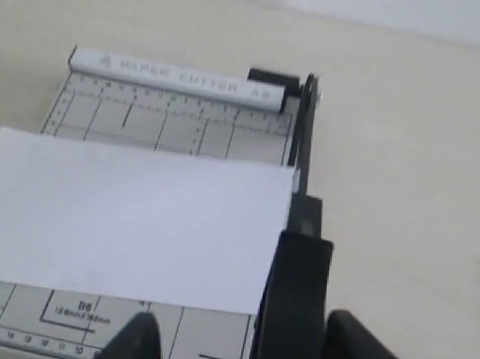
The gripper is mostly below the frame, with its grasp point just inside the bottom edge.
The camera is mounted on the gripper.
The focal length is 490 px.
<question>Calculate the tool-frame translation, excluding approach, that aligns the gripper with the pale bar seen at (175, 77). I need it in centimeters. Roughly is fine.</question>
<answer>You'd move 5 cm left and 4 cm up.</answer>
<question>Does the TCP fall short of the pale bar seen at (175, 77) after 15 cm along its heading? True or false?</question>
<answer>True.</answer>
